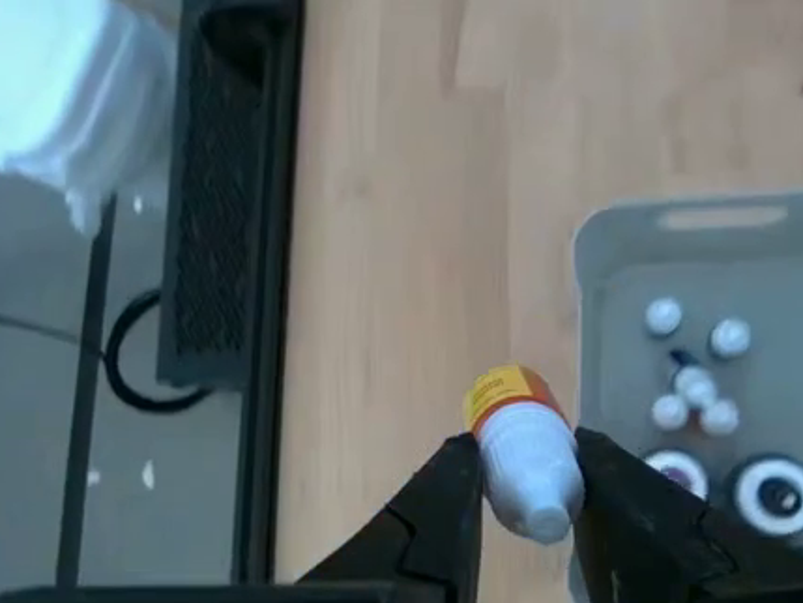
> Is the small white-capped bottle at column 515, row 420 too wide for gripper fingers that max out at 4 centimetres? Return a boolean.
false
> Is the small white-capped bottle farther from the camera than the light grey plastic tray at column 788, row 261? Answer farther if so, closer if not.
closer
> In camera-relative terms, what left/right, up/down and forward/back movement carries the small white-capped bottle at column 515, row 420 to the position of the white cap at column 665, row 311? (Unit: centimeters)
right: 10.2, up: 2.9, forward: 23.6
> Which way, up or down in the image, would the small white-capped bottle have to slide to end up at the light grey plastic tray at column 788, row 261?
up
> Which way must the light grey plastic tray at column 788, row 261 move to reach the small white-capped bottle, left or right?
left
